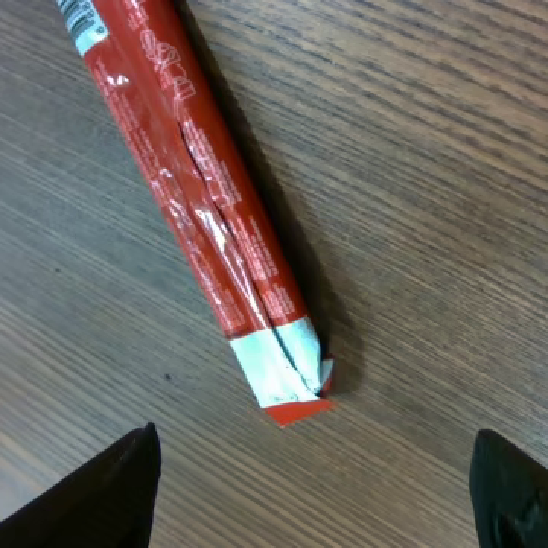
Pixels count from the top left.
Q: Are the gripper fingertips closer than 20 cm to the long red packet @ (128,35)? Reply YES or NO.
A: YES
